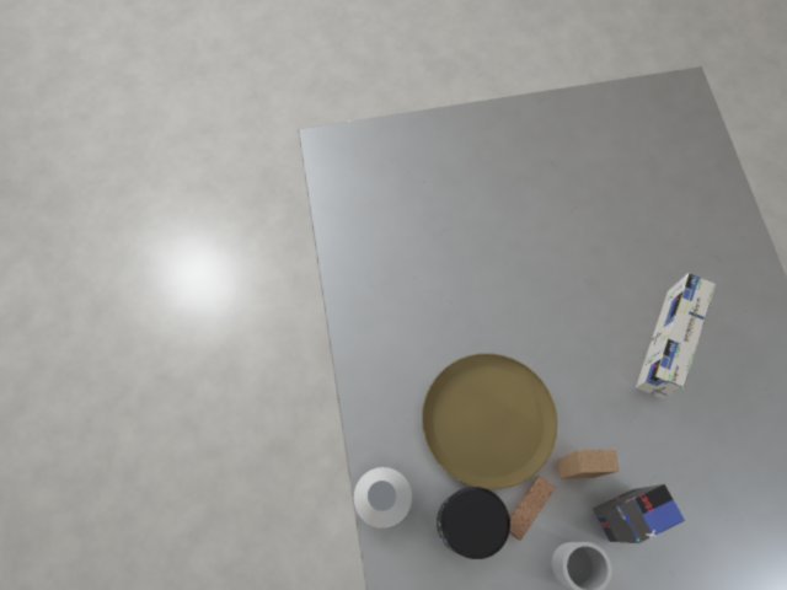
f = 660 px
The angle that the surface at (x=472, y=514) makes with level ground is 0 deg.
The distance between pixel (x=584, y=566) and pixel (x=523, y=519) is 91 millimeters.
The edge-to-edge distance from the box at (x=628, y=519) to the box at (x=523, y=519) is 54 millimeters.
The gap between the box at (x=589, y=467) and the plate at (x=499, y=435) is 12 millimeters.
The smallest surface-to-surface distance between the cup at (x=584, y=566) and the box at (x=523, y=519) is 42 millimeters.
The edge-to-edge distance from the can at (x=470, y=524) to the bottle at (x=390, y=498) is 34 millimeters.
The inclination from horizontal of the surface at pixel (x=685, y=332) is 0 deg.
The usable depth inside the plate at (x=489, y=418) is 12 millimeters.
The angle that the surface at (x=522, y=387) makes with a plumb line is 89 deg.
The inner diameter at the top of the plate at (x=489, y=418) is 168 millimeters.
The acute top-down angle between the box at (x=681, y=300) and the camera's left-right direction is 66 deg.
